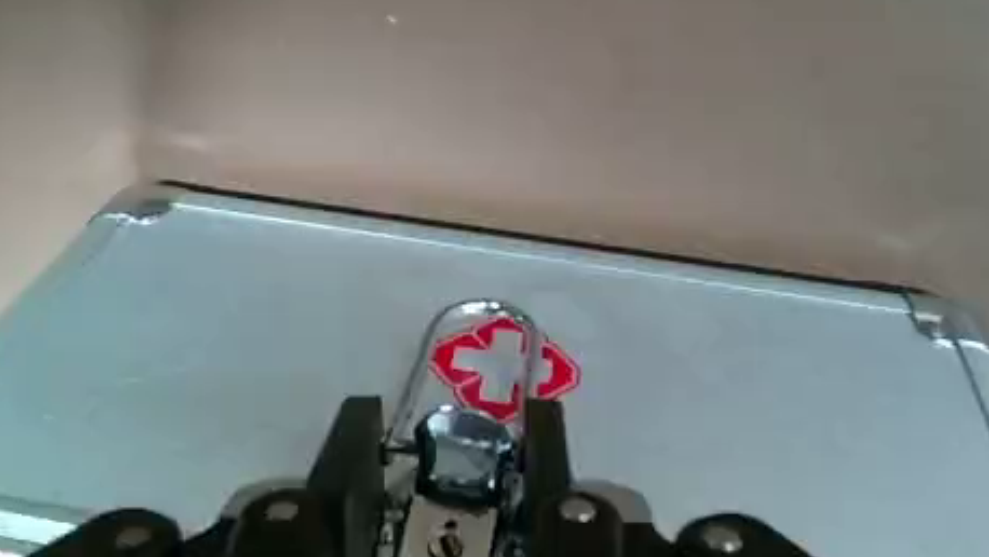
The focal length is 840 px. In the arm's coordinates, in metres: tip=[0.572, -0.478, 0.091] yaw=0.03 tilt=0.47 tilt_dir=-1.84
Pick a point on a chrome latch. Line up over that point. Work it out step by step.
Chrome latch: pixel (491, 372)
Going straight down, the gripper lands at: (456, 443)
Gap right in the image ≈ 0.001 m
Gap up in the image ≈ -0.012 m (measured parallel to the ground, though from here the point appears above the landing spot)
Image right, in the arm's axes = (cos(yaw), sin(yaw)) = (cos(0.03), sin(0.03)) = (1.000, 0.030)
Image up, in the arm's axes = (-sin(yaw), cos(yaw)) = (-0.030, 1.000)
Move = gap right × image right + gap up × image up = 0.001 × (1.000, 0.030) + (-0.012) × (-0.030, 1.000) = (0.001, -0.012) m
Target = tip + move = (0.572, -0.478) + (0.001, -0.012) = (0.573, -0.490) m
Distance to move = √(0.001² + (-0.012)²) = 0.012 m
Lined up before moving (within 0.02 m)? 0.012 < 0.02, so yes
